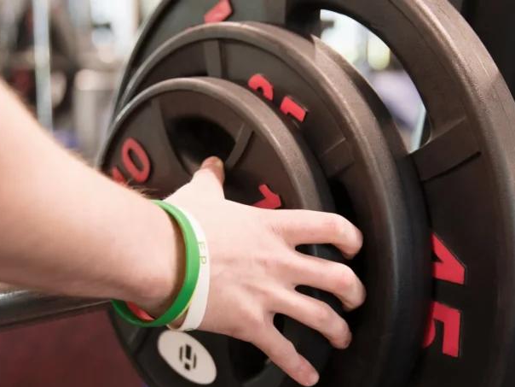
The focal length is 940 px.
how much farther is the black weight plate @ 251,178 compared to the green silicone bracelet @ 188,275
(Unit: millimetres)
93 mm.
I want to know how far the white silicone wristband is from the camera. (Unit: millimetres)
550 mm.
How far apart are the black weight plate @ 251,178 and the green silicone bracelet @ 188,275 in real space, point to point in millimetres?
115 mm.
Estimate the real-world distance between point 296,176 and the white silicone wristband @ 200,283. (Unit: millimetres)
98 mm.
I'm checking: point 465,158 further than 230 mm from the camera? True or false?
True.
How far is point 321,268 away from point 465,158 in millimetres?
110 mm.
